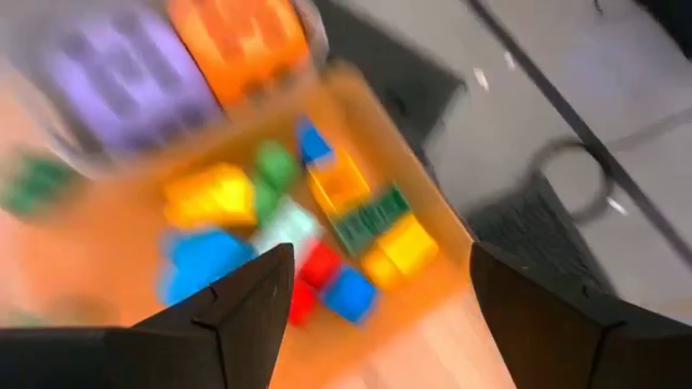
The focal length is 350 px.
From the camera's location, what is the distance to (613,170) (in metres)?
1.329

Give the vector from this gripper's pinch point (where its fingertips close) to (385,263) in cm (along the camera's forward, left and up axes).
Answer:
(15.9, -1.8, -3.2)

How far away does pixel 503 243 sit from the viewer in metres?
0.599

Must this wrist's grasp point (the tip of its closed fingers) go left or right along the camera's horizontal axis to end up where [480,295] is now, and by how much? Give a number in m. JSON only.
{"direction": "right", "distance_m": 0.027}

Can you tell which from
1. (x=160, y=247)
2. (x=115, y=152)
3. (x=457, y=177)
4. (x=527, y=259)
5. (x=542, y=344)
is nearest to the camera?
(x=542, y=344)

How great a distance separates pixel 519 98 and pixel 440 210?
1315 millimetres

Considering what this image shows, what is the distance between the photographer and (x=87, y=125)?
22.2cm

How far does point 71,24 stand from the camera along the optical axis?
254 mm

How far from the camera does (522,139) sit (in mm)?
1308

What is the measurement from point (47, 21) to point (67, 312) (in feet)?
0.682

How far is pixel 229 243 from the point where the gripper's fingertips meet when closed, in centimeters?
16.3

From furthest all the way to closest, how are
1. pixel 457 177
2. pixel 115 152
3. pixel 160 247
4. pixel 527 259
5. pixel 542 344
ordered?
pixel 457 177 > pixel 527 259 > pixel 160 247 > pixel 115 152 > pixel 542 344

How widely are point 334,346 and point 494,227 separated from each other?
0.430m

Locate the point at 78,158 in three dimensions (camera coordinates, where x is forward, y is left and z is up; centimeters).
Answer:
(20.9, 16.3, 2.4)

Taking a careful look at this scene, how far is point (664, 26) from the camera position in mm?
1594

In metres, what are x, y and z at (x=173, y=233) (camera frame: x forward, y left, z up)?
(0.259, 0.130, -0.027)

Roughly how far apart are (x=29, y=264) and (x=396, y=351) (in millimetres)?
285

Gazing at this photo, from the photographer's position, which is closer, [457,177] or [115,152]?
[115,152]

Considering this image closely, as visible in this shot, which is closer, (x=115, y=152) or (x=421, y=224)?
(x=115, y=152)

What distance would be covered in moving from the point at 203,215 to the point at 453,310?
0.700 feet

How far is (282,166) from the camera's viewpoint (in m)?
0.265

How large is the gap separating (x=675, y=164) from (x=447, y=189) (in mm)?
981

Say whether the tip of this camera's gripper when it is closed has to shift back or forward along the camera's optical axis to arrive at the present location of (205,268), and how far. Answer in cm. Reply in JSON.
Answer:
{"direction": "forward", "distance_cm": 13.0}

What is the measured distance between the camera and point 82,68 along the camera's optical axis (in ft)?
0.717

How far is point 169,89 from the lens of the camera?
0.738 feet

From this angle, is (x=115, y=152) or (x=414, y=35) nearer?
(x=115, y=152)

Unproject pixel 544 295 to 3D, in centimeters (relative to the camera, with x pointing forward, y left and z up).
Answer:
(7.1, -4.0, -2.0)
